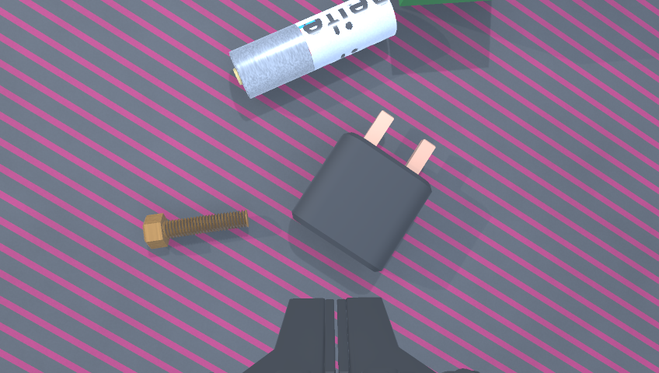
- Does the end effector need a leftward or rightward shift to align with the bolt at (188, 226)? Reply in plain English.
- In this image, the bolt at (188, 226) sits on the gripper's left.
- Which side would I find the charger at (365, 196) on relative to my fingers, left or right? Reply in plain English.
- To center on the charger at (365, 196), the arm must translate right.
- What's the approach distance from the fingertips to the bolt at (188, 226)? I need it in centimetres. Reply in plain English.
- For the fingertips to be even with the bolt at (188, 226), the arm must advance 8.4 cm.
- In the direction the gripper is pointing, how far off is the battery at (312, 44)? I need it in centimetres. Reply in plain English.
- Moving straight along its axis, the tool tip reaches the level of the battery at (312, 44) after 11.5 cm.
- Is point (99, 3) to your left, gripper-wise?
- Yes
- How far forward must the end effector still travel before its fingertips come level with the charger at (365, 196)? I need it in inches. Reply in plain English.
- The remaining forward travel before the fingers are even with the charger at (365, 196) is 3.3 in.
